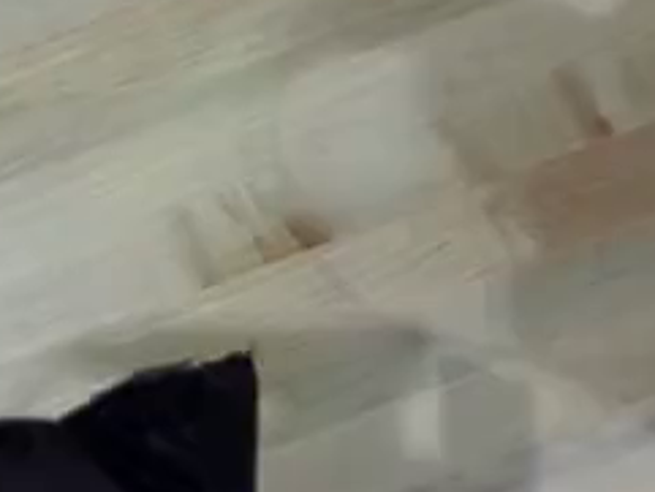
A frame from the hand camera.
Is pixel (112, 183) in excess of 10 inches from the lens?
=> yep
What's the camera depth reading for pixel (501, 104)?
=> around 21.7 inches
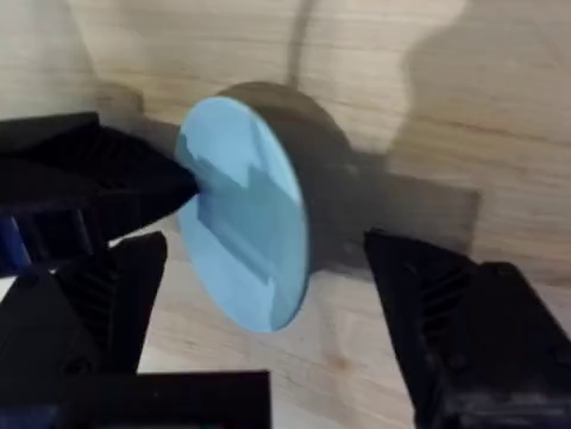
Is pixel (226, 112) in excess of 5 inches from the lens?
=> yep
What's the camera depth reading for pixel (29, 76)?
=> around 10.3 inches
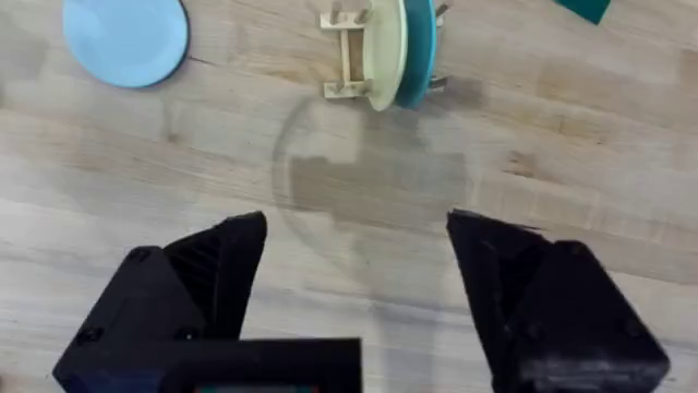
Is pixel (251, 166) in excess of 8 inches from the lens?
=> yep
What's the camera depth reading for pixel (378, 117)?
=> around 17.2 inches
